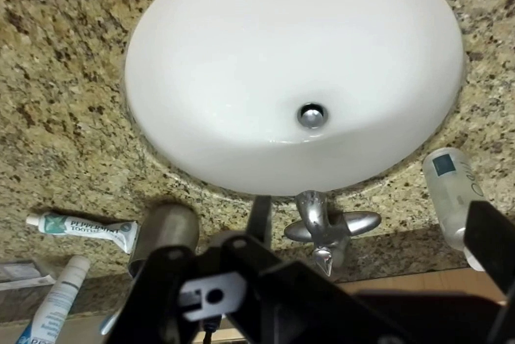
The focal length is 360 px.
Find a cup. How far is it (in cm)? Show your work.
Position in the image: (171, 223)
Opposite edges: (135, 245), (197, 216)
Span in the image = sqrt((197 - 135)**2 + (245 - 216)**2) = 68 px
Real span ~ 10.2 cm
Depth = focal length * real span / span in the image = 360 * 10.2 / 68 = 54.0 cm
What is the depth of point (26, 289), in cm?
75.2
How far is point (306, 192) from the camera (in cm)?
46.6
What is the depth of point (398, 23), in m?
0.37
